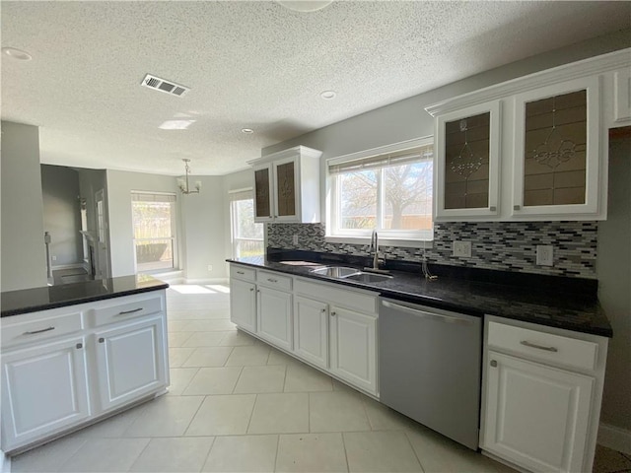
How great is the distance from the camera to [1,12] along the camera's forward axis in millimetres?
1303

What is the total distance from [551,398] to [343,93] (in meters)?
2.43

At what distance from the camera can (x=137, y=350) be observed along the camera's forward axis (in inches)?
75.4

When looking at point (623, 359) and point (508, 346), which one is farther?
point (623, 359)

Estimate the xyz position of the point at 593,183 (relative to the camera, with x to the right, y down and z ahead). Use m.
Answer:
(1.46, -0.28, 1.38)

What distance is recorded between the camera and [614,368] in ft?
5.26

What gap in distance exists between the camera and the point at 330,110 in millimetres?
2664

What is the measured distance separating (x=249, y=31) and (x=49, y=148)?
13.0ft

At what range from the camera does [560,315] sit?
129 cm

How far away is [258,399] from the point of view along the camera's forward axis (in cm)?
206

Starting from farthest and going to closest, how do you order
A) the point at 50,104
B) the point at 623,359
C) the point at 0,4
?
the point at 50,104 > the point at 623,359 > the point at 0,4

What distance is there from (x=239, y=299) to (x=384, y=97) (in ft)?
8.72

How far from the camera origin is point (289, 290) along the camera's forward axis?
254cm

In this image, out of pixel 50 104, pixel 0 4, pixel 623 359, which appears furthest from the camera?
pixel 50 104

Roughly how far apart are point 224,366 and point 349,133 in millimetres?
2704

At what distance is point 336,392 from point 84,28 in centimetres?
289

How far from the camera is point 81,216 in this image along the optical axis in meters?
6.91

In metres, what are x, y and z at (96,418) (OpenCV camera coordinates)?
(-1.48, 1.23, 1.78)

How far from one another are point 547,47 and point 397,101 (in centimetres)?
105

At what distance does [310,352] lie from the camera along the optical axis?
238 cm

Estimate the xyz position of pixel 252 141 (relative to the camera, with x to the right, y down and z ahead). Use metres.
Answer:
(-0.86, -1.30, 3.61)

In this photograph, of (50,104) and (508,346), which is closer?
(508,346)

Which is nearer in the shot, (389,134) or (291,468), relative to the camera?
(291,468)
